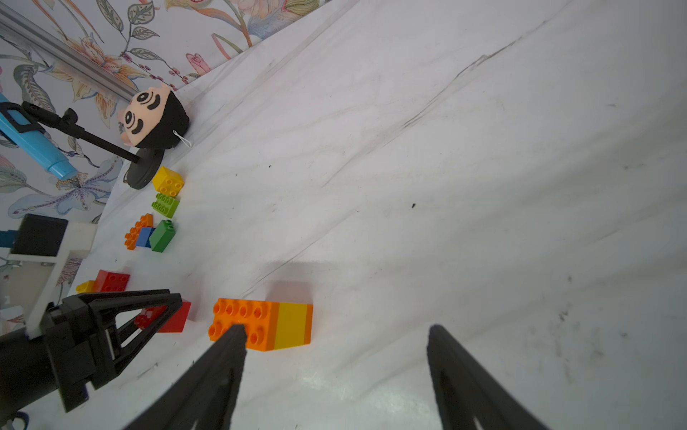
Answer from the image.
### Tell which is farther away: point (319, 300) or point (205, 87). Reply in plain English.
Comparing point (319, 300) with point (205, 87), the object at greater depth is point (205, 87).

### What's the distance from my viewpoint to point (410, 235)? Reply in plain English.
Point (410, 235) has a depth from the camera of 207 mm.

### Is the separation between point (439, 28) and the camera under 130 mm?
no

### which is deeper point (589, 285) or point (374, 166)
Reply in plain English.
Of point (589, 285) and point (374, 166), the one farther from the camera is point (374, 166).

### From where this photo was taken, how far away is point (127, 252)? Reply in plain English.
Along the camera's viewing axis, point (127, 252) is 451 mm out.

